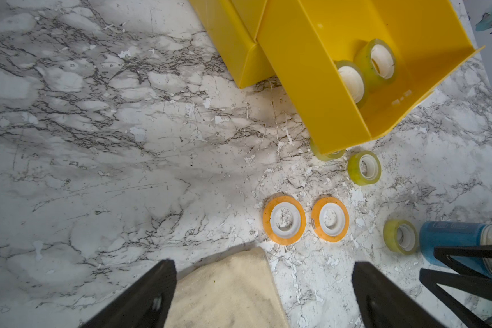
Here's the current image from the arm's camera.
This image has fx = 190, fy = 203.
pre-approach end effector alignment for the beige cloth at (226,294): Left by 3.8 centimeters; down by 11.3 centimeters.
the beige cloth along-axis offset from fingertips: 5.4 centimeters.
